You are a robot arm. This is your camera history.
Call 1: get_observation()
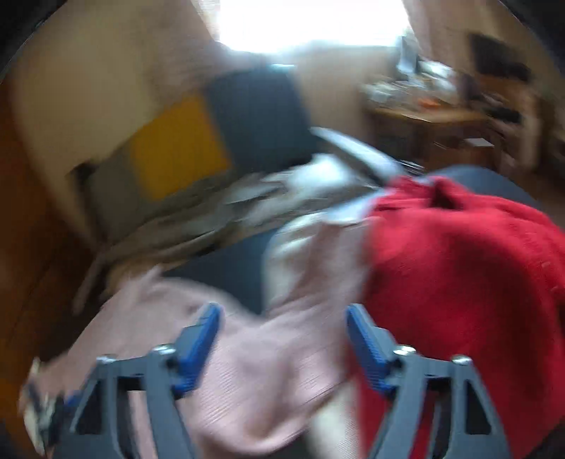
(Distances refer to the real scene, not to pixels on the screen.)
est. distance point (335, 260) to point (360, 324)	11.3 centimeters
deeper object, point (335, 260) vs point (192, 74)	Point (192, 74)
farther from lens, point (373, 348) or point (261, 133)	Point (261, 133)
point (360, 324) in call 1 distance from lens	9.2 centimeters
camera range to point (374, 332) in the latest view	8.4 centimeters
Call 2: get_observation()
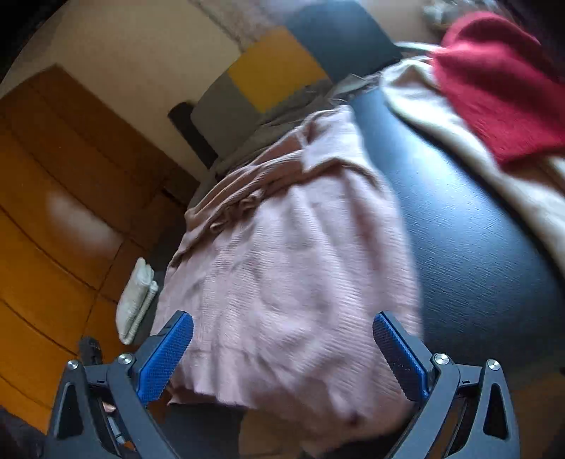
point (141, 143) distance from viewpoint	119.2 centimeters
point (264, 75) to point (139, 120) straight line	105.3 centimeters
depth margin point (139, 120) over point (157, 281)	57.9 centimeters
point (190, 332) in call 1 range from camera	8.2 centimeters
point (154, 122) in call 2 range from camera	118.5 centimeters
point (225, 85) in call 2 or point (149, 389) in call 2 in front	Point (149, 389) in call 2
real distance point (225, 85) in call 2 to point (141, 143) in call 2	81.1 centimeters
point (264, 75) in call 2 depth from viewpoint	76.5 centimeters
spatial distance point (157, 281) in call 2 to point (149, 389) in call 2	60.1 centimeters
